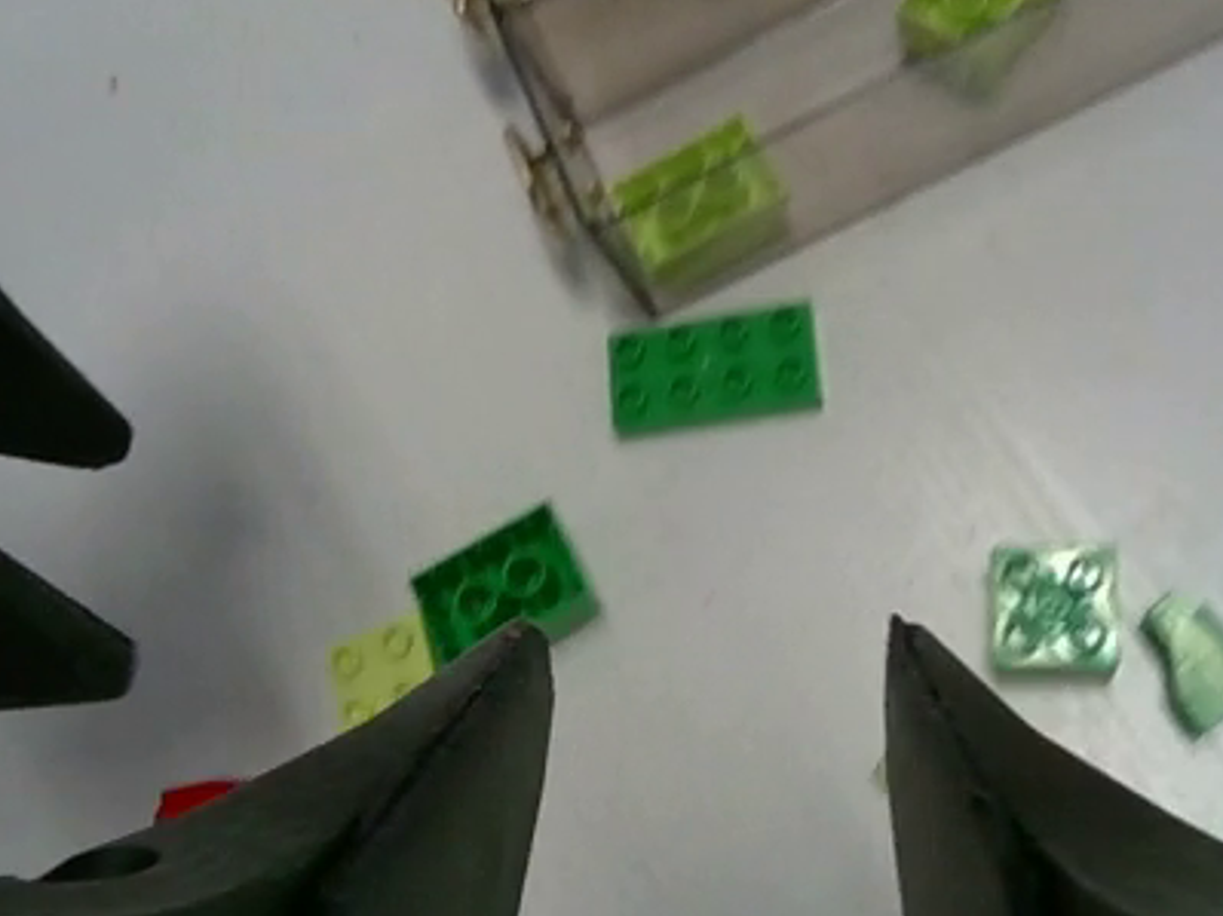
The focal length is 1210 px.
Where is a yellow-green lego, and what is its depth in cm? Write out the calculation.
Location: (700, 209)
Edges: (629, 249), (774, 169)
Span in pixels = sqrt((774 - 629)^2 + (249 - 169)^2) = 166 px
Physical span: about 4.6 cm
Depth = focal length * physical span / span in pixels = 1210 * 4.6 / 166 = 33.5 cm
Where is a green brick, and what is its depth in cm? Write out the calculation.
Location: (727, 369)
Edges: (611, 385), (818, 354)
Span in pixels = sqrt((818 - 611)^2 + (385 - 354)^2) = 209 px
Physical span: about 6.3 cm
Depth = focal length * physical span / span in pixels = 1210 * 6.3 / 209 = 36.5 cm
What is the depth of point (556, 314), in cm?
38.6
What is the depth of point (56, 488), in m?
0.409
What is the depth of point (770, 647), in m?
0.341
